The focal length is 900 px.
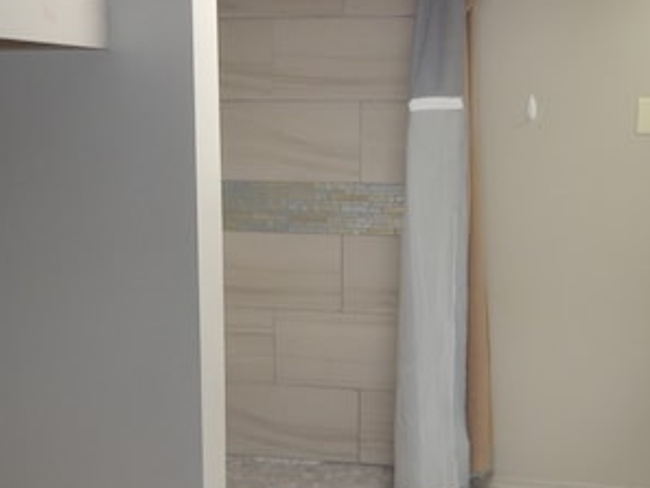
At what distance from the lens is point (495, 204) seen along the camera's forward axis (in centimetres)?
314

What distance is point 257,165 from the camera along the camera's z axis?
325 centimetres

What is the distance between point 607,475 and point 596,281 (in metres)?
0.72

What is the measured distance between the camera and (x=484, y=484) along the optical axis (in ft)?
10.9

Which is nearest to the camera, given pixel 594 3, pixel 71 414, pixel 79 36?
pixel 79 36

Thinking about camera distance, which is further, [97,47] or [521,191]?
[521,191]

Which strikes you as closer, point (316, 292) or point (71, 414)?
point (71, 414)

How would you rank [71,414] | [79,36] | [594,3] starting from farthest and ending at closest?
1. [594,3]
2. [71,414]
3. [79,36]

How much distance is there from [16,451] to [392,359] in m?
1.80

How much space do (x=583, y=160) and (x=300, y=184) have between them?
3.22 feet

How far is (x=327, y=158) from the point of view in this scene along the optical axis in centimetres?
318

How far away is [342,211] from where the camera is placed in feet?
10.5

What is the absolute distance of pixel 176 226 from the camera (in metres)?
1.50

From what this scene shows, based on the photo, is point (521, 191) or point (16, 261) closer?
point (16, 261)

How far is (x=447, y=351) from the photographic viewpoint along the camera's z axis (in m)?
3.03

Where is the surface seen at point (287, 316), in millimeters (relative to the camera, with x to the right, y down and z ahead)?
(-136, 265, 3315)

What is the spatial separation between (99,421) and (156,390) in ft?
0.41

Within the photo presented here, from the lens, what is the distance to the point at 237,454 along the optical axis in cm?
346

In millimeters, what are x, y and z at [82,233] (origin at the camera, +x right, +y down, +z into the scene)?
(-412, -19, 1539)

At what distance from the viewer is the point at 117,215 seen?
4.98ft

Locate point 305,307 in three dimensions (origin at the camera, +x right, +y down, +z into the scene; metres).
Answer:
(-0.07, 0.23, 3.30)

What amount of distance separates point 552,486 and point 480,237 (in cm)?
98

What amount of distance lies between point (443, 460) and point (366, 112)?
1.22 m
